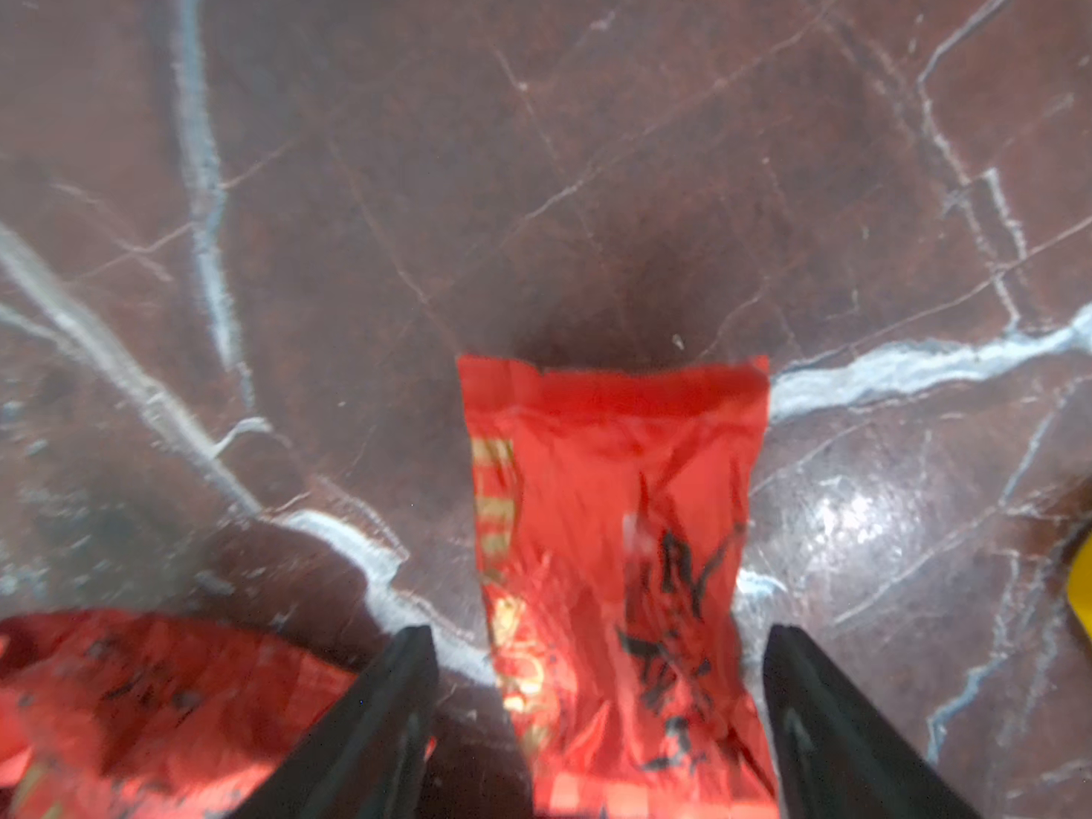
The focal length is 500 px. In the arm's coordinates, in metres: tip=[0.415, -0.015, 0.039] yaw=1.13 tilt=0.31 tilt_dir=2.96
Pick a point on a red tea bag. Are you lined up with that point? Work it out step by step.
Red tea bag: pixel (615, 513)
Spot straight below the gripper: (599, 651)
Offset right in the picture ≈ 0.002 m
Offset up in the picture ≈ 0.025 m
Picture right, in the arm's axes = (cos(yaw), sin(yaw)) = (cos(1.13), sin(1.13)) = (0.427, 0.904)
Picture up, in the arm's axes = (-sin(yaw), cos(yaw)) = (-0.904, 0.427)
Move = offset right · picture right + offset up · picture up = 0.002 · (0.427, 0.904) + 0.025 · (-0.904, 0.427) = (-0.022, 0.012) m
Goal = tip + move = (0.415, -0.015) + (-0.022, 0.012) = (0.393, -0.003) m
Length of the move = √((-0.022)² + 0.012²) = 0.025 m
Lined up (within 0.02 m)? 0.025 ≥ 0.02, so no
